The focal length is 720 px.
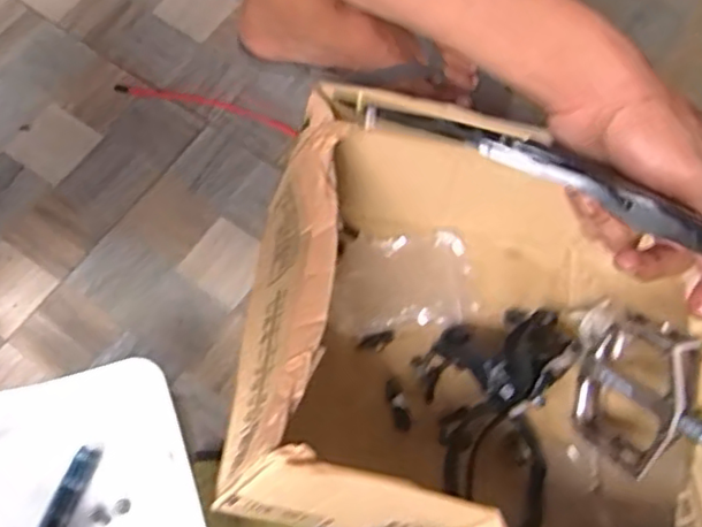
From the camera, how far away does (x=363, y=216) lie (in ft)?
2.084

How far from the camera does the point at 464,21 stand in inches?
14.93

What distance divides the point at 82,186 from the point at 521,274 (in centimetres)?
40.7

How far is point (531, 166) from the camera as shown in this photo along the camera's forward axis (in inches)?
12.85

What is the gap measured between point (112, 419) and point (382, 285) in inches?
9.51

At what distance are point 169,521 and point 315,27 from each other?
0.435 m

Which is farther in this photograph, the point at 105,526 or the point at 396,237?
the point at 396,237

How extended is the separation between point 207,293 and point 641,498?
39.1cm

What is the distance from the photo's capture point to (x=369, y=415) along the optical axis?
57.9cm

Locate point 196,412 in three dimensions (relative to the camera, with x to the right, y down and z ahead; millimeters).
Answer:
(-126, 121, 586)

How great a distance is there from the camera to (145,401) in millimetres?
526

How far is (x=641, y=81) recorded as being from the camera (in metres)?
0.367

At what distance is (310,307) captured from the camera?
49.1 cm

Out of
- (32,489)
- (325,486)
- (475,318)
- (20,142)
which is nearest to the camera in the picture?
(325,486)

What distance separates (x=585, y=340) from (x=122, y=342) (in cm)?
39.1

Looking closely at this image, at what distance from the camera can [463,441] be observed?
22.45 inches

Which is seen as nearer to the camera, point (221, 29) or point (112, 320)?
point (112, 320)

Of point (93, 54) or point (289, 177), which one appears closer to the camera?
point (289, 177)

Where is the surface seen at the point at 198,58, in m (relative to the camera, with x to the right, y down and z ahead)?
(-0.152, -0.205, 0.721)

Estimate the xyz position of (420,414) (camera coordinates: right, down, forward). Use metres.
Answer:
(0.056, 0.122, 0.582)

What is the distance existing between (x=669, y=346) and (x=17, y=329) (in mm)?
517

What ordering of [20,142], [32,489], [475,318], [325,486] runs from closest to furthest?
[325,486], [32,489], [475,318], [20,142]

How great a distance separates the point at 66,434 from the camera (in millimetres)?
549
